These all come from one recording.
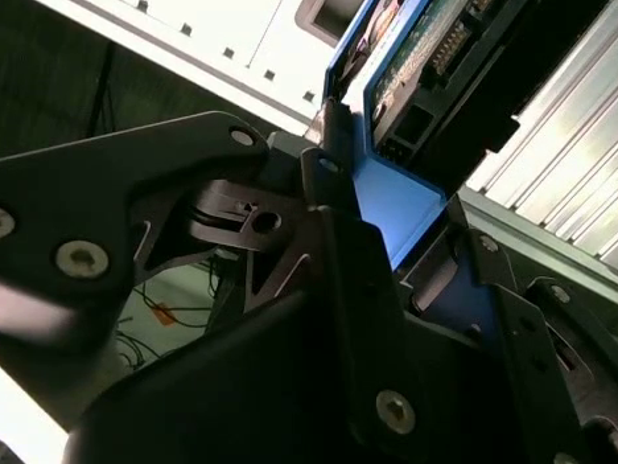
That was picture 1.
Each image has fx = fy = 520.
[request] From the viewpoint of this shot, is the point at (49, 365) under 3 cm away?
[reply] no
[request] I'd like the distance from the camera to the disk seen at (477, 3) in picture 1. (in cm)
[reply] roughly 10.8 cm
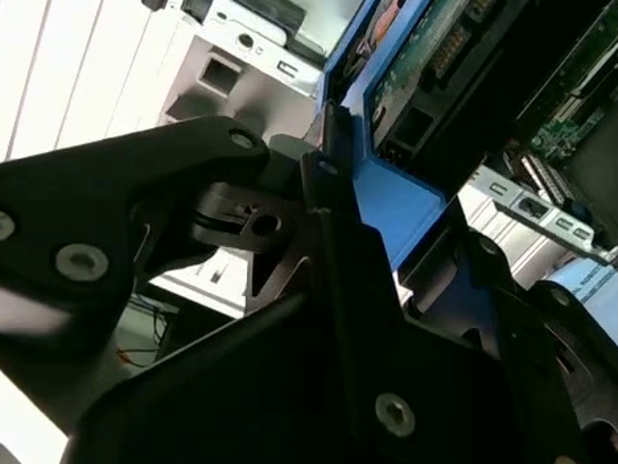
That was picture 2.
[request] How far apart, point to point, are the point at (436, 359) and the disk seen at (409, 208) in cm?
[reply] roughly 5.4 cm
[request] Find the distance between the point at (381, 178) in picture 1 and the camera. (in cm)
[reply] roughly 13.0 cm
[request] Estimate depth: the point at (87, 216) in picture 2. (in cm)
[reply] roughly 7.7 cm
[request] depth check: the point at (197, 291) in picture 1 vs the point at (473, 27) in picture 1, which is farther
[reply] the point at (197, 291) in picture 1
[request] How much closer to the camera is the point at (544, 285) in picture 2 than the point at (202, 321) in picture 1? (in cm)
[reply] 147.2 cm
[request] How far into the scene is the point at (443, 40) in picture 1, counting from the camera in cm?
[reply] roughly 11.6 cm
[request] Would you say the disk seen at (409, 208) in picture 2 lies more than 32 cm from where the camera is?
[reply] no
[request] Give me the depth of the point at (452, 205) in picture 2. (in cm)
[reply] roughly 13.9 cm
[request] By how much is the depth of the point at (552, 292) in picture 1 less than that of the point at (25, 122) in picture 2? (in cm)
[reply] 39.1 cm
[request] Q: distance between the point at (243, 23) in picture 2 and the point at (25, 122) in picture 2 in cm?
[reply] roughly 33.3 cm
